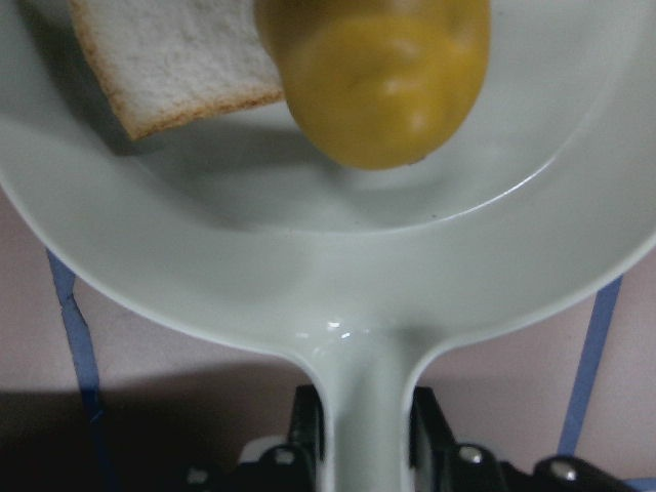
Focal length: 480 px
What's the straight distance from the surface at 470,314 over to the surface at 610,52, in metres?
around 0.104 metres
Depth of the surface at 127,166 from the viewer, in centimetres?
around 17.1 centimetres
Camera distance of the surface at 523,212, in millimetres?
around 174 millimetres
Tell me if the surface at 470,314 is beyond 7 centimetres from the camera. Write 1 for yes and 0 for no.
1
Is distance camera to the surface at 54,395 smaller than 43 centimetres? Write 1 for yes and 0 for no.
1
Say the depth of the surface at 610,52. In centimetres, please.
around 16.4 centimetres
